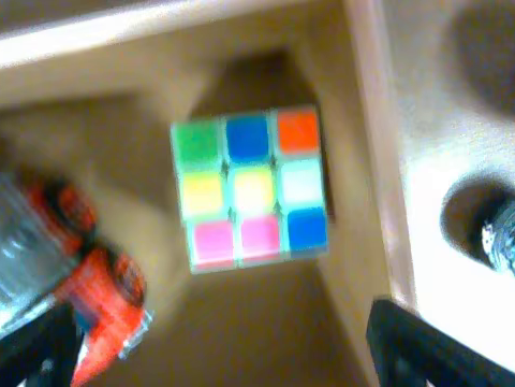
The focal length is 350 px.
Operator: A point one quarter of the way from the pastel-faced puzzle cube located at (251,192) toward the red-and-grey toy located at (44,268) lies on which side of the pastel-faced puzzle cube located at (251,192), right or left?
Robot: left
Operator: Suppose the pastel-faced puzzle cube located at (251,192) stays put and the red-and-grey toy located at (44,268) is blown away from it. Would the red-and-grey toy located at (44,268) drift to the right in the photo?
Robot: no
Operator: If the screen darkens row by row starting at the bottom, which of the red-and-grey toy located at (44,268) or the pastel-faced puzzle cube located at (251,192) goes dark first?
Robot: the red-and-grey toy
